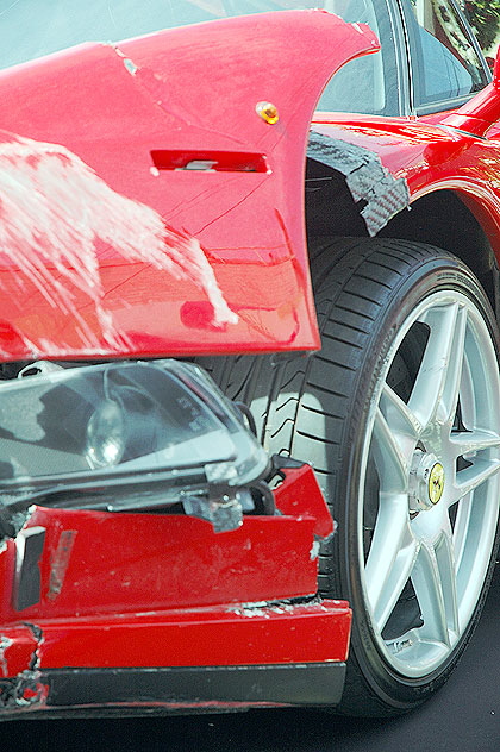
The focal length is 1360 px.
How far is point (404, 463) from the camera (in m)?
1.99
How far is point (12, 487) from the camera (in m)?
1.54
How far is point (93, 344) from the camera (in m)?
1.53
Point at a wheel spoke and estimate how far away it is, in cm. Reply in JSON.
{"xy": [389, 557], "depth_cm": 197.0}
